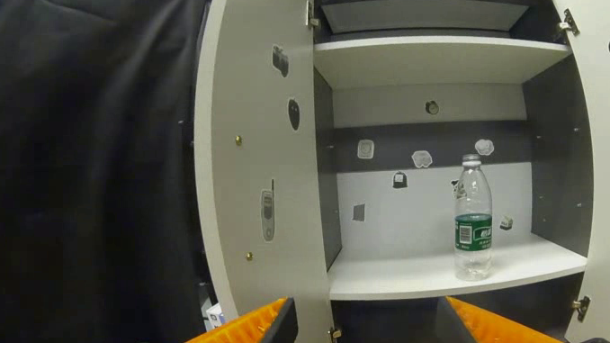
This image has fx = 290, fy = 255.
Operator: Between point [248, 239] and point [573, 33], which is further from where the shot was taken?
Robot: point [573, 33]
Operator: Length of the straight line joining point [591, 107] and point [231, 132]?
Robot: 50.8 cm
Operator: am i right that point [231, 132] is further from camera than point [535, 221]
Write 1 for yes and 0 for no.
Robot: 0
Operator: Could you work out the distance between point [535, 221] and point [248, 239]?
Robot: 68.0 cm
Operator: Going by depth from the camera, is point [591, 107] the nearer one relative to point [201, 75]? Write 1 for yes and 0 for no.
Robot: 0
Operator: Camera-to-point [578, 321] range?
Robot: 25.7 cm
